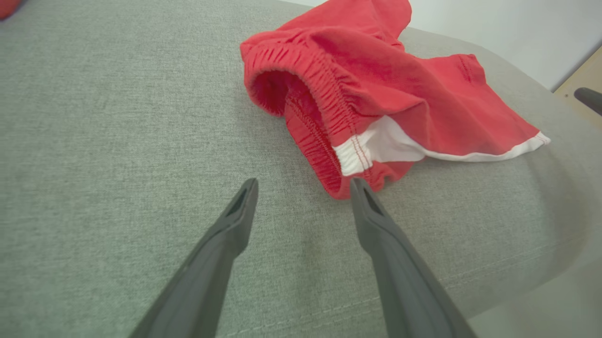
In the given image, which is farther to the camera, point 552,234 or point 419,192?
point 552,234

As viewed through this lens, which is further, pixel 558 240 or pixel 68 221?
pixel 558 240

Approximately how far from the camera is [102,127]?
0.449ft

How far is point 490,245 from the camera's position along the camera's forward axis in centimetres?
17.3

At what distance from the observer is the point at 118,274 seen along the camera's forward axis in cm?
10.4

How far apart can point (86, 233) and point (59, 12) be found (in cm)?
23.2

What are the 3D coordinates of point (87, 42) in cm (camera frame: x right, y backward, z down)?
(-17.3, -17.3, -11.0)

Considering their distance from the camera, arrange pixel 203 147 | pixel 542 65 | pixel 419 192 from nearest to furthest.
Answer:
pixel 203 147 → pixel 419 192 → pixel 542 65

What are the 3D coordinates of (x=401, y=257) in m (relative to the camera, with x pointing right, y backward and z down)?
(0.030, -0.069, 0.024)

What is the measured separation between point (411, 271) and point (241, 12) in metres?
0.32

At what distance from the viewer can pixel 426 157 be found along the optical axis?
190mm

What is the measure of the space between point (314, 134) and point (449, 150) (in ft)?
0.40

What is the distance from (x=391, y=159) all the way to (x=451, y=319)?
0.386ft

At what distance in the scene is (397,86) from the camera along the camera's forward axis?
0.14m

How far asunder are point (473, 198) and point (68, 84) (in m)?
0.31

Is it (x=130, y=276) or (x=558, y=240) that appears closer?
(x=130, y=276)

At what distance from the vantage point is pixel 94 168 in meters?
0.12

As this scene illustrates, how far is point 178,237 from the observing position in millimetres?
119

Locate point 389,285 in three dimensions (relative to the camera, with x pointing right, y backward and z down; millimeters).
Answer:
(26, -68, 32)

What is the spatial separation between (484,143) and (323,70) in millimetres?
171

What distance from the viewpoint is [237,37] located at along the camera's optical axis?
8.74 inches

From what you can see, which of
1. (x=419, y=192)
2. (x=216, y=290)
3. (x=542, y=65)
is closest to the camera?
(x=216, y=290)

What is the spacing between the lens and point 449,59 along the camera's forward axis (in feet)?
0.94
